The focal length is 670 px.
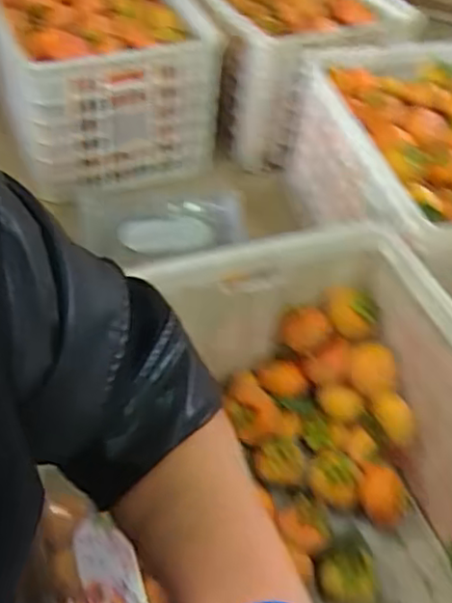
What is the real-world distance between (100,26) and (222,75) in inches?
9.01

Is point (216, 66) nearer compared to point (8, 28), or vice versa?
point (8, 28)

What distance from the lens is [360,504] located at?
81.2 cm

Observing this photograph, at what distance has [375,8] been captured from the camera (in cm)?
120.6

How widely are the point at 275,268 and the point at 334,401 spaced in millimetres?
193

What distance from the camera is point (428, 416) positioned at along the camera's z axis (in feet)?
2.548

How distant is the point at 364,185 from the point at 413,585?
0.530 metres

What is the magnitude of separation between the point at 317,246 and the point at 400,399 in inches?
8.04

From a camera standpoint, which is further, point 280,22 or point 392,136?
point 280,22

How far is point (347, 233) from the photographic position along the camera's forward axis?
77.4cm

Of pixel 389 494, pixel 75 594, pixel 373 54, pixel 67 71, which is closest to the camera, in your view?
pixel 75 594

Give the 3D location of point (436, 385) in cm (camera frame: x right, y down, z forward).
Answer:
(23.5, 9.4, 75.4)

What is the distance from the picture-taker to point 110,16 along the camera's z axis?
110.1 cm

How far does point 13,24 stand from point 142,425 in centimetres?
93.0

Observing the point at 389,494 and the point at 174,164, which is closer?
the point at 389,494

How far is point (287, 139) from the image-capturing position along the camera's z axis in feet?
4.054

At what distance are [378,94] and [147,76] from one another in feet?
1.234

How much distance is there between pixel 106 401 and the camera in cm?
34.1

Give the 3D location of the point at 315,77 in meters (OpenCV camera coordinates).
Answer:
(0.144, -0.358, 1.058)

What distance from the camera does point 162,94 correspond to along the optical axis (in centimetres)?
110.9

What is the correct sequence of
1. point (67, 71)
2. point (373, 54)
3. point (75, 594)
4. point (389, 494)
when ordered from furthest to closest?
point (373, 54) > point (67, 71) > point (389, 494) > point (75, 594)

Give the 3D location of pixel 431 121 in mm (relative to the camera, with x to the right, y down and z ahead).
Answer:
(324, -285, 1049)

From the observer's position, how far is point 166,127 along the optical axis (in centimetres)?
114.7
